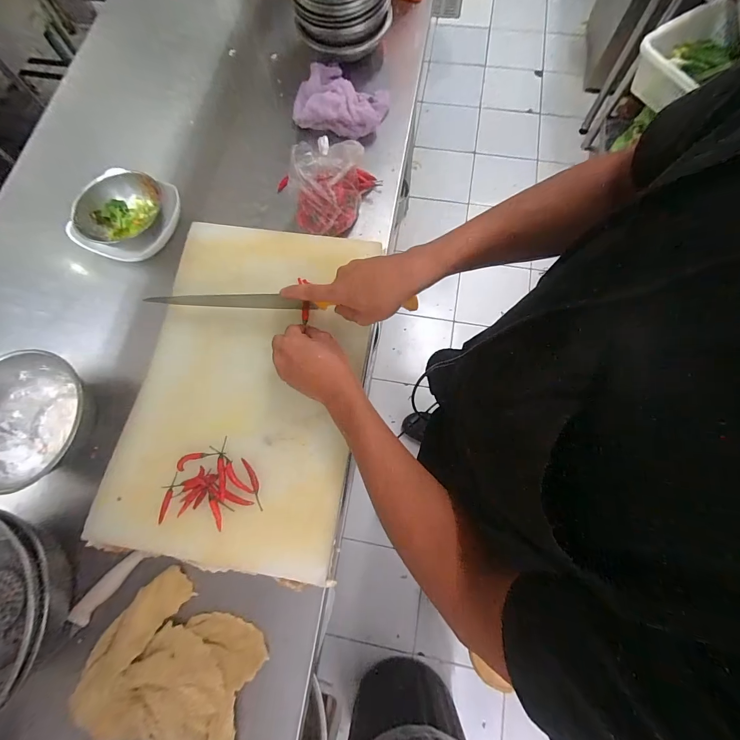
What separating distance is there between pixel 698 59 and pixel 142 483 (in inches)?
67.94

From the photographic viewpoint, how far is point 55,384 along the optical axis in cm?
48.1

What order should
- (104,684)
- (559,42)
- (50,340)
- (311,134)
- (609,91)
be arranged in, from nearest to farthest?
(104,684), (50,340), (311,134), (609,91), (559,42)

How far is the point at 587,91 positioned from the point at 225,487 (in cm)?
237.5

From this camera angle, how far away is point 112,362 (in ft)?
1.70

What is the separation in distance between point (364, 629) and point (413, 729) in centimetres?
36.7

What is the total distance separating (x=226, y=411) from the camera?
44.6cm

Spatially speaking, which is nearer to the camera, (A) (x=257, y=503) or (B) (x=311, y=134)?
(A) (x=257, y=503)

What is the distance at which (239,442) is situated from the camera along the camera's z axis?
43.7 centimetres

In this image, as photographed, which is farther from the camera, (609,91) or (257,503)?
(609,91)

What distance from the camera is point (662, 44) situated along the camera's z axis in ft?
3.36

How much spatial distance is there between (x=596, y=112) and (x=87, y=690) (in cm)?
240.8

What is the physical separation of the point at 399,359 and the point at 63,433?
3.587 ft

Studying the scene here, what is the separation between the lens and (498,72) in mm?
1828

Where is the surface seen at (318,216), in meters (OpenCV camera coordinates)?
(-0.080, -0.241, 0.531)

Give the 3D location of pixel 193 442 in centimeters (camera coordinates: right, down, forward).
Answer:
(-22.5, 9.2, 43.2)

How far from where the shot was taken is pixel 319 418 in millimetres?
452

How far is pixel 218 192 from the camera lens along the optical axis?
0.60m

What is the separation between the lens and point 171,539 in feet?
1.30

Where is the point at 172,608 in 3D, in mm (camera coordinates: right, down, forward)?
(-235, 285, 404)

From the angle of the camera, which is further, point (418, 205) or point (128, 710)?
point (418, 205)

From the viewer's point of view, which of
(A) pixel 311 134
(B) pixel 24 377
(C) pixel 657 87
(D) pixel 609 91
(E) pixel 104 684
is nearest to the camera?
(E) pixel 104 684

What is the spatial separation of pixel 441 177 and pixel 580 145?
2.398ft
